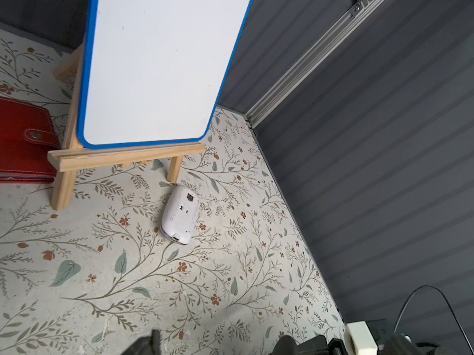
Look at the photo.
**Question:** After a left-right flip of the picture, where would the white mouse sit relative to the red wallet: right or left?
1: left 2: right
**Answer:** 1

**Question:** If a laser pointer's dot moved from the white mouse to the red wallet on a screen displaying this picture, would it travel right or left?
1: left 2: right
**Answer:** 1

